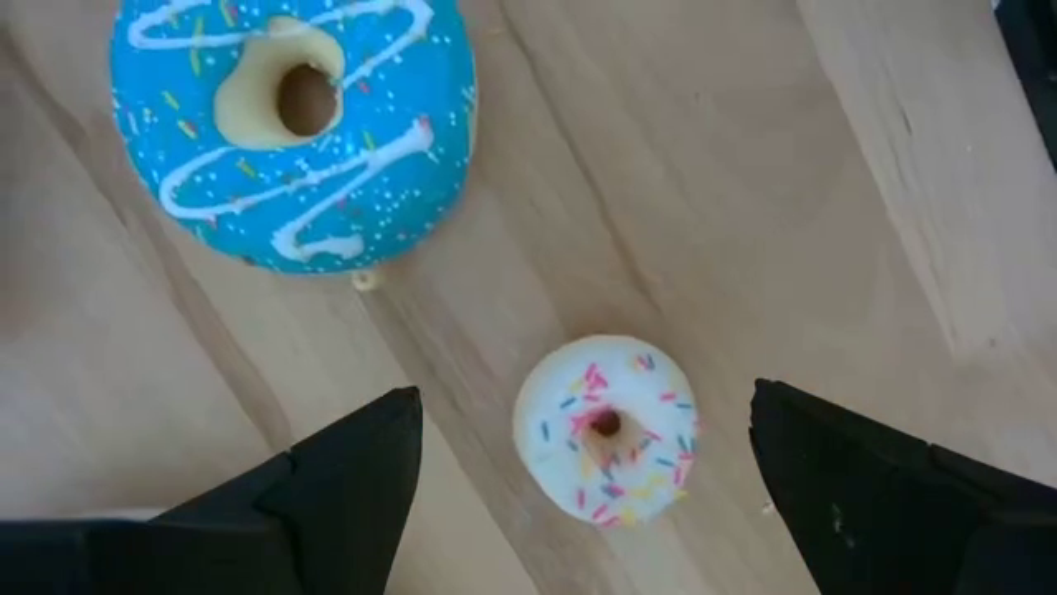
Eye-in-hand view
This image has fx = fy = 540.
- Scanning the image column by column from right to left, which do you reach first, the blue donut at pixel [324, 205] or the tiny donut at pixel [603, 410]?
- the tiny donut
- If the robot grabbed the blue donut at pixel [324, 205] when it meant to grab the tiny donut at pixel [603, 410], did it err to the right or left?
- left
